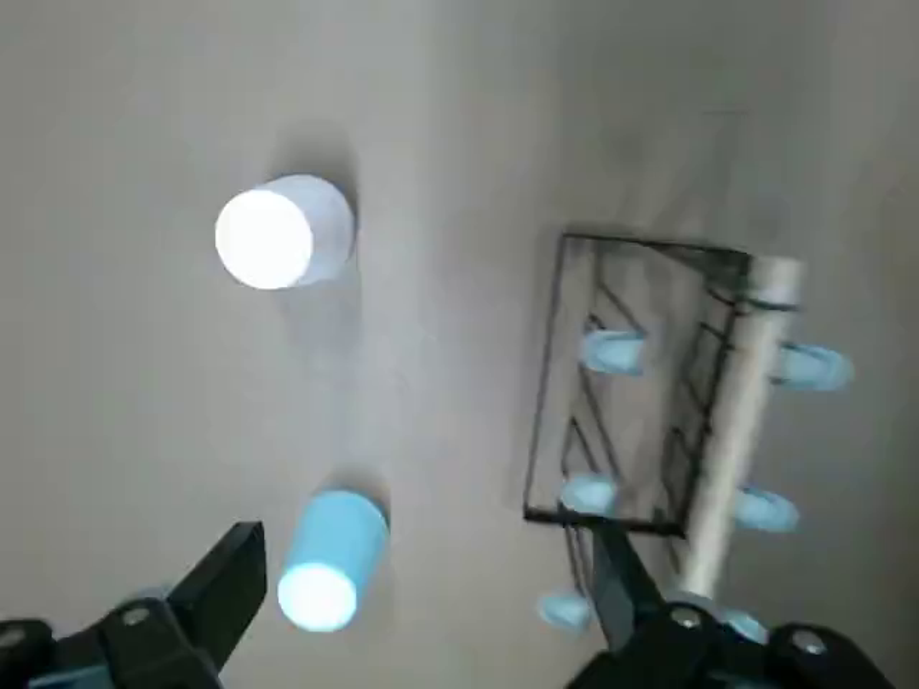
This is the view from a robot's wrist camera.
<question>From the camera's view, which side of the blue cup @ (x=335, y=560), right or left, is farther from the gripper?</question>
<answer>left</answer>
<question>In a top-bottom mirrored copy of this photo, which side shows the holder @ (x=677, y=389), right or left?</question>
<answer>right</answer>
